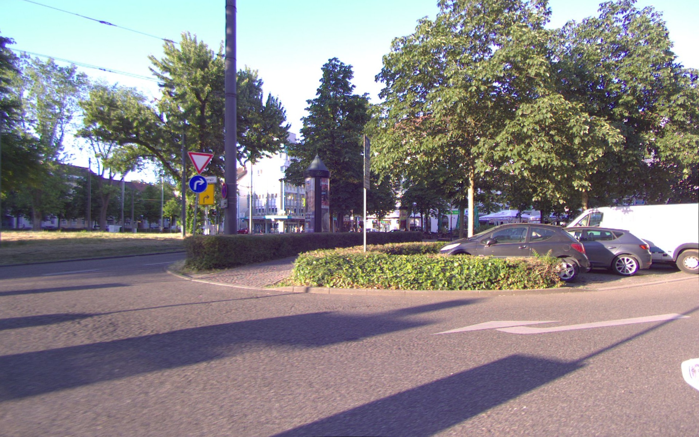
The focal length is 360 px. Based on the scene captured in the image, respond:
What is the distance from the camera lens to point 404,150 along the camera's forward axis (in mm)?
11990

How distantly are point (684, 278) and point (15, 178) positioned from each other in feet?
112

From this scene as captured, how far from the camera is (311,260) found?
8129mm

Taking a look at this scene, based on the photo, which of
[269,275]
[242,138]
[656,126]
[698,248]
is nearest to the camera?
[269,275]

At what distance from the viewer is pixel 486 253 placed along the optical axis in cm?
1004

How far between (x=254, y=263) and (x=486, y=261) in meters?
6.68

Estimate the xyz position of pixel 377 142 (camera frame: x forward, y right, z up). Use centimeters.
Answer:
(1262, 89, 264)

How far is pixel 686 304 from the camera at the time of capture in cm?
681

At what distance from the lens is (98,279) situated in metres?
8.47

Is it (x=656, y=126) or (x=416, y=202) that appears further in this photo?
(x=416, y=202)

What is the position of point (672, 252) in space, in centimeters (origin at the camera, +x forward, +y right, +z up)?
(1240, 1108, -103)

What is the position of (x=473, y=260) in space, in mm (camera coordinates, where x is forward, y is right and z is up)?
(8086, 2729, -854)

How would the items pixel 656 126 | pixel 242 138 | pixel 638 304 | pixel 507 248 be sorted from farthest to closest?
pixel 242 138, pixel 656 126, pixel 507 248, pixel 638 304

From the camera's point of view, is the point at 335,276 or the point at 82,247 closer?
the point at 335,276

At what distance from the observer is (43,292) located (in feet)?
22.1

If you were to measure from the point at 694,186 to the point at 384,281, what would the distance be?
92.3 feet

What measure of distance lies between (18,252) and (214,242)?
13008 millimetres

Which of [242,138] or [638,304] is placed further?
[242,138]

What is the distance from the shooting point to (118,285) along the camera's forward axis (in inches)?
299

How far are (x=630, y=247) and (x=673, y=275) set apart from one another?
5.43ft

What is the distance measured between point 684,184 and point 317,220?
25.2 meters

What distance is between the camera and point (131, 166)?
36.2m

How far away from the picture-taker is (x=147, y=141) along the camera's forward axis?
3496 centimetres
